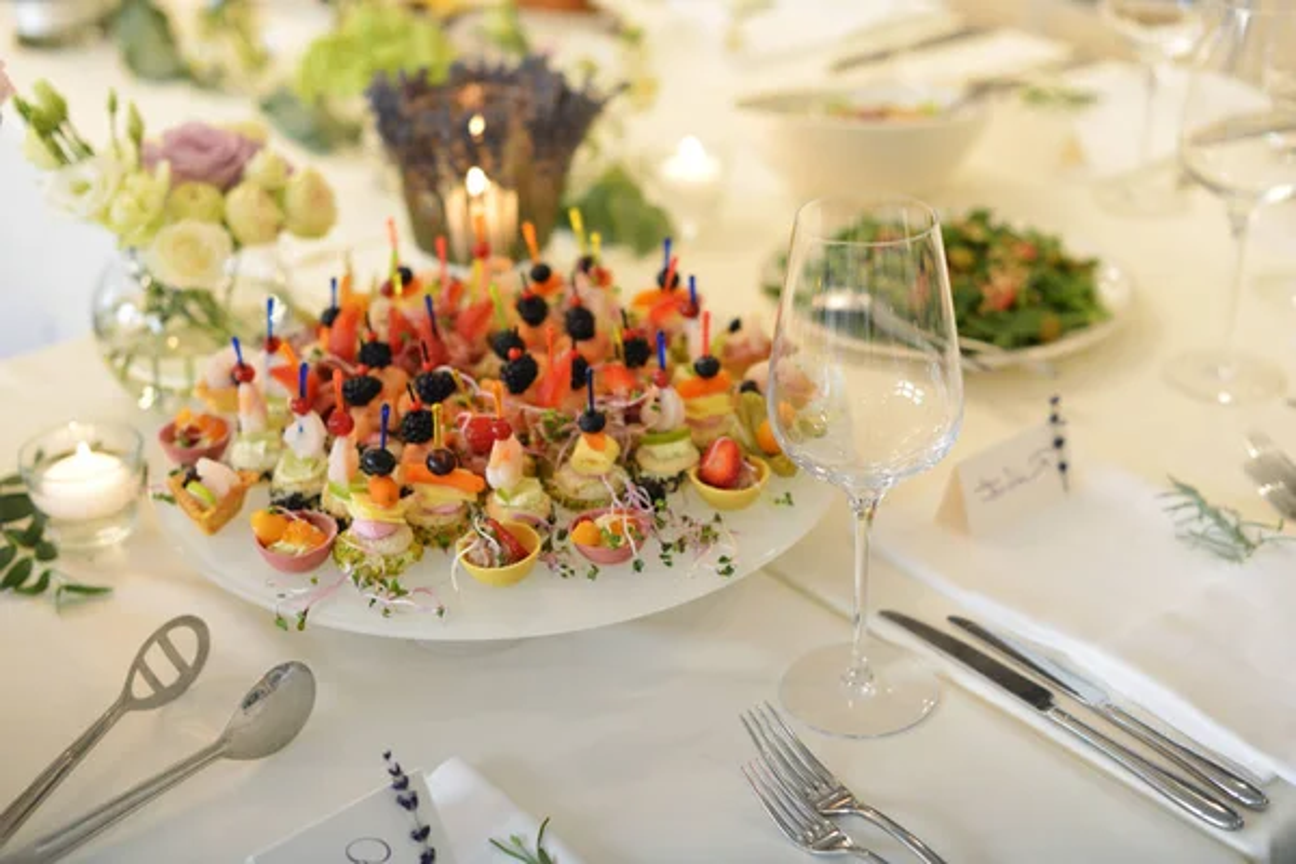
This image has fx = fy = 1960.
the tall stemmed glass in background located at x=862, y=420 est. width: 8.0cm
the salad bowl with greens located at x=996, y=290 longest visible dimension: 21.8cm
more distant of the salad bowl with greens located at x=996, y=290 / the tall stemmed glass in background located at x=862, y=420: the salad bowl with greens
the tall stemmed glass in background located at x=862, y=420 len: 22.8cm
